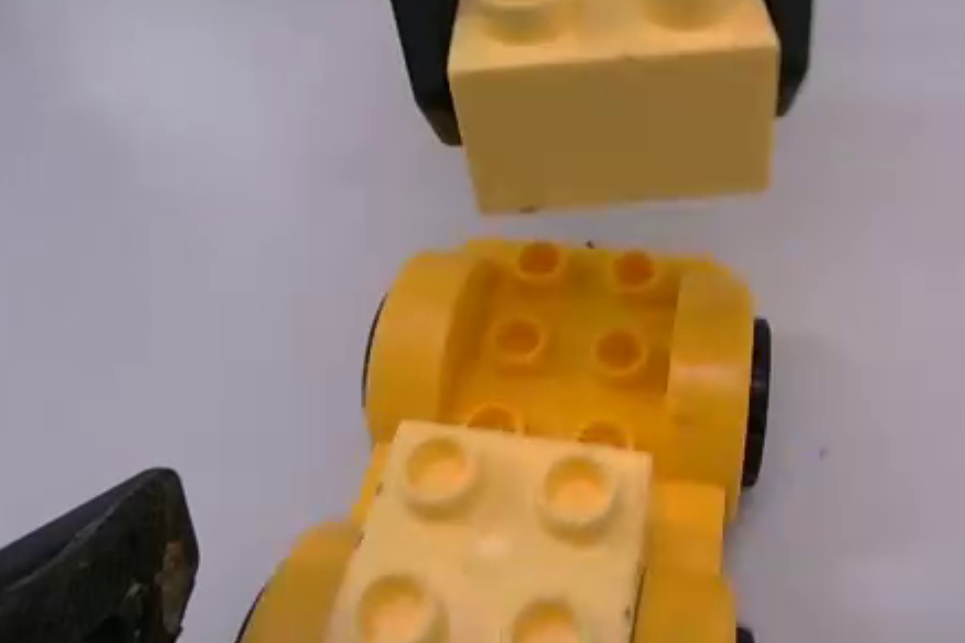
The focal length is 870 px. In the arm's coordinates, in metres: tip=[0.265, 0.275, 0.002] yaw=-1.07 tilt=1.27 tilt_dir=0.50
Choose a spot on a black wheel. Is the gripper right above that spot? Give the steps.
Black wheel: pixel (756, 417)
Spot straight below the gripper: (617, 518)
Error right in the image ≈ 0.021 m
Error up in the image ≈ 0.025 m
Image right, in the arm's axes = (cos(yaw), sin(yaw)) = (cos(-1.07), sin(-1.07)) = (0.480, -0.877)
Image up, in the arm's axes = (-sin(yaw), cos(yaw)) = (0.877, 0.480)
Move = error right · image right + error up · image up = 0.021 · (0.480, -0.877) + 0.025 · (0.877, 0.480) = (0.032, -0.006) m
Goal = tip + move = (0.265, 0.275) + (0.032, -0.006) = (0.297, 0.269) m
Length of the move = √(0.032² + (-0.006)²) = 0.033 m
Lined up (within 0.02 m)? 0.033 ≥ 0.02, so no
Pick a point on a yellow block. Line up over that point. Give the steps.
Yellow block: pixel (543, 340)
Spot straight below the gripper: (617, 518)
Error right in the image ≈ -0.010 m
Error up in the image ≈ 0.033 m
Image right, in the arm's axes = (cos(yaw), sin(yaw)) = (cos(-1.07), sin(-1.07)) = (0.480, -0.877)
Image up, in the arm's axes = (-sin(yaw), cos(yaw)) = (0.877, 0.480)
Move = error right · image right + error up · image up = -0.010 · (0.480, -0.877) + 0.033 · (0.877, 0.480) = (0.024, 0.025) m
Goal = tip + move = (0.265, 0.275) + (0.024, 0.025) = (0.289, 0.300) m
Length of the move = √(0.024² + 0.025²) = 0.035 m
Lined up to begin with (within 0.02 m)? 0.035 ≥ 0.02, so no
